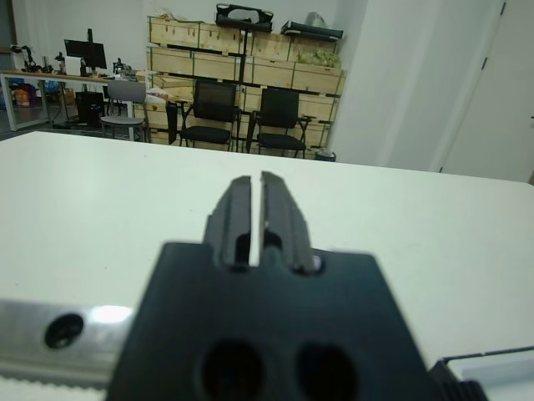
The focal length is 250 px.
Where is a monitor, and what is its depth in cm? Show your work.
Pixel: (92, 52)
Opposite edges: (67, 52), (104, 56)
Apparent size = sqrt((104 - 67)^2 + (56 - 52)^2) = 37 px
True size: about 45.9 cm
Depth = focal length * true size / apparent size = 250 * 45.9 / 37 = 310.1 cm
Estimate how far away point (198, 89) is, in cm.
251.4
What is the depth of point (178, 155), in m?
0.547
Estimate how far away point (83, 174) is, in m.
0.399
